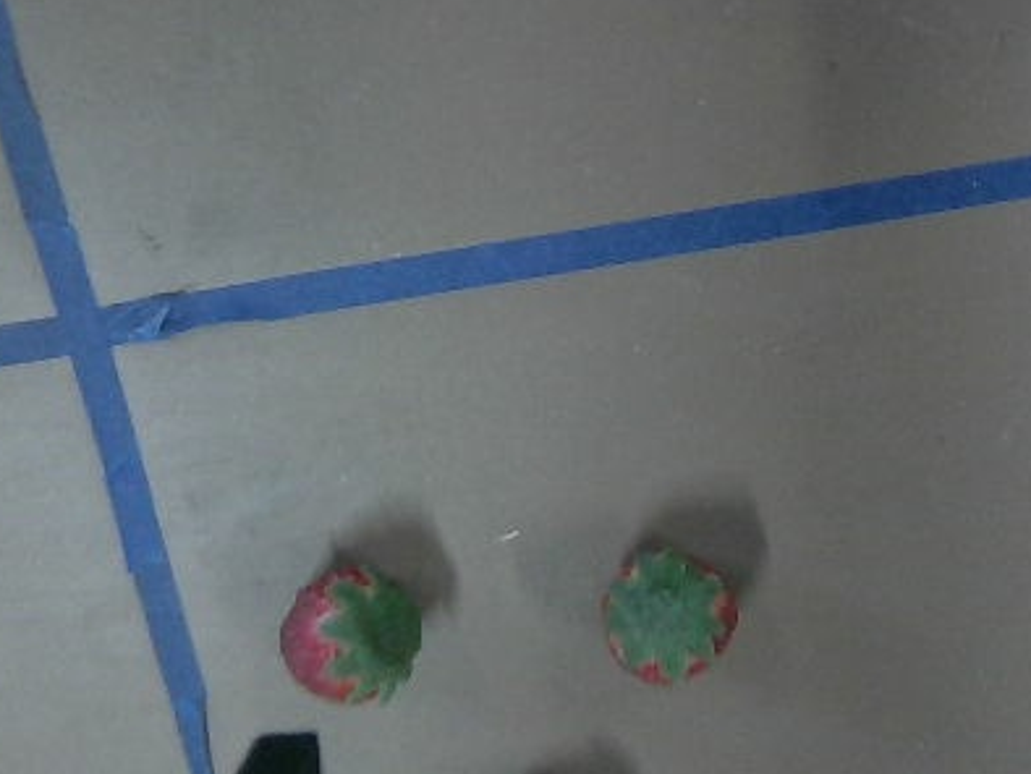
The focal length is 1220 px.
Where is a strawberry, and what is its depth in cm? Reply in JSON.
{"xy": [354, 626], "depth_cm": 27.9}
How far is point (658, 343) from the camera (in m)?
0.289
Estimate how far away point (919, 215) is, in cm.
28.1
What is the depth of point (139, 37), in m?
0.266
